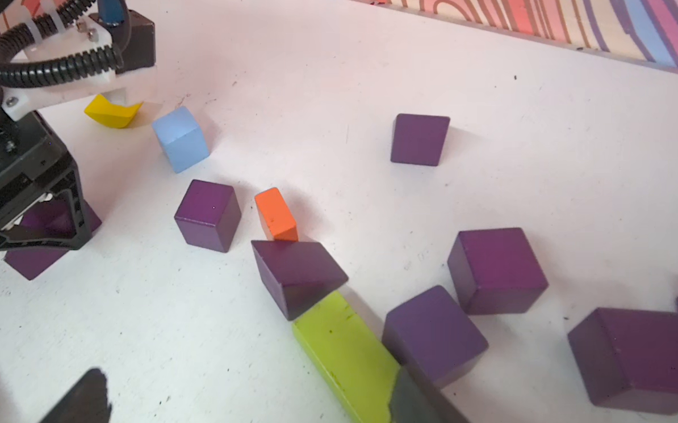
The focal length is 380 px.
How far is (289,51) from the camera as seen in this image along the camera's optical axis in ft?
1.187

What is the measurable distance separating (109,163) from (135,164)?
0.024 m

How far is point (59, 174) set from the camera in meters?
0.179

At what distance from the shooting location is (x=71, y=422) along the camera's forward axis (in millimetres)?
70

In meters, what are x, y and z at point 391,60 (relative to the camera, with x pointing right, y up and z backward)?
(0.043, 0.126, -0.349)

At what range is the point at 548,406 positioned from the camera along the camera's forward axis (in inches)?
8.01

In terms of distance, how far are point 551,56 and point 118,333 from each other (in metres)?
0.372

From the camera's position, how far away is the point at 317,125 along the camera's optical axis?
304mm

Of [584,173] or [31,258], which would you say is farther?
[584,173]

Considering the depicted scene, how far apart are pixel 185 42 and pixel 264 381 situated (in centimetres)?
33.7

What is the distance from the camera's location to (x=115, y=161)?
11.11 inches

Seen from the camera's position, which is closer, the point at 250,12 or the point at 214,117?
the point at 214,117

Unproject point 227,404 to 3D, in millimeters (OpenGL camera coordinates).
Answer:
(-57, -90, -193)

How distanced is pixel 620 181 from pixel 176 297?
0.275 m

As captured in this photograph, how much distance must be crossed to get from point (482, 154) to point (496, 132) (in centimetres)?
2.3

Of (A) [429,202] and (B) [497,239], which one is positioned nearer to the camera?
(B) [497,239]

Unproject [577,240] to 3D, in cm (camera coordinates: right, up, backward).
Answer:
(12.6, -1.2, -25.2)

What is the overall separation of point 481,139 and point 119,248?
0.861 feet

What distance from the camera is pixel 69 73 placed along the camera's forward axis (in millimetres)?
145

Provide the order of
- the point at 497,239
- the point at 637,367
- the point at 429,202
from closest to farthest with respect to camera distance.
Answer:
the point at 637,367, the point at 497,239, the point at 429,202

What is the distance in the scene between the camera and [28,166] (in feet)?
0.514

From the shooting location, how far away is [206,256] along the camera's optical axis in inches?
9.36

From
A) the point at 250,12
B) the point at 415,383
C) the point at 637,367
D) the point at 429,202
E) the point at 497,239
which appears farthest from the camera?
the point at 250,12
